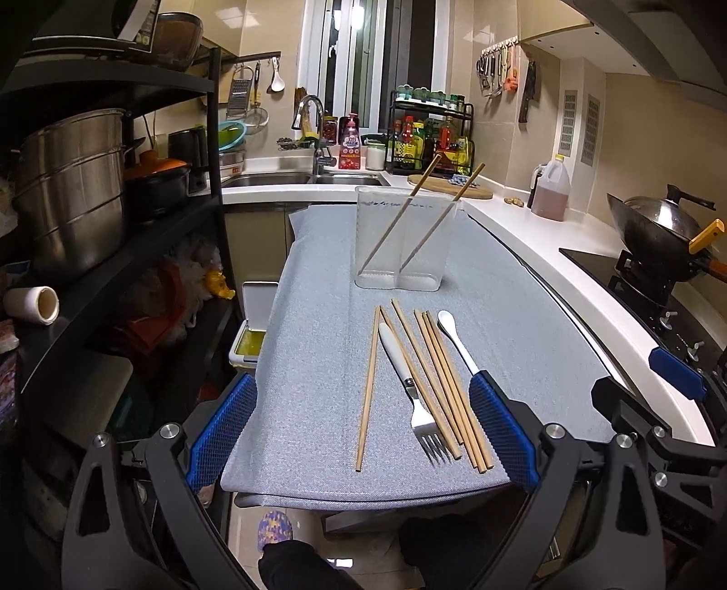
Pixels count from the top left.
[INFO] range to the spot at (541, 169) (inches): 32
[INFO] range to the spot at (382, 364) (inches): 12
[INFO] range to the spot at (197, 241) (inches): 33
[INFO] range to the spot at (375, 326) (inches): 14
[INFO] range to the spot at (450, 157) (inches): 45
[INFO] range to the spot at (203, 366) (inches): 26
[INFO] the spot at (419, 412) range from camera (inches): 10
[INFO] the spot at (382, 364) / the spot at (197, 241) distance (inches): 33
